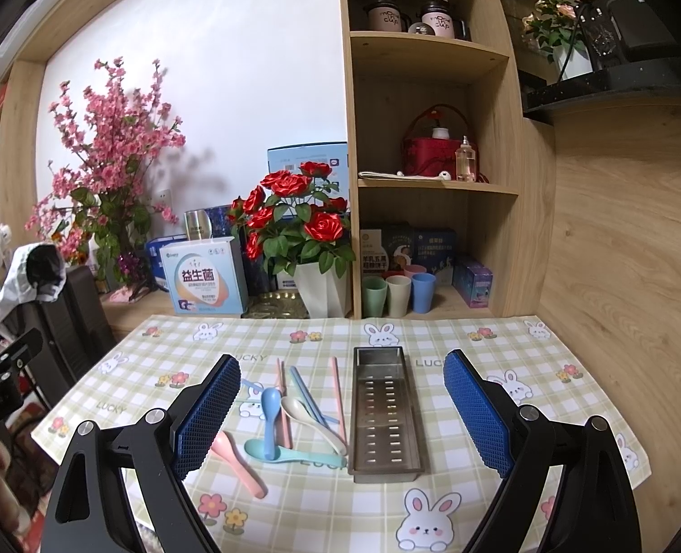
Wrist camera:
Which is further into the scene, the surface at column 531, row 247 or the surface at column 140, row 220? surface at column 140, row 220
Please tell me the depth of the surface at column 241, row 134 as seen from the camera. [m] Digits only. 0.901
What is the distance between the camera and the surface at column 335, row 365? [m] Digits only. 0.546
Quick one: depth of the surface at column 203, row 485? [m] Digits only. 0.274
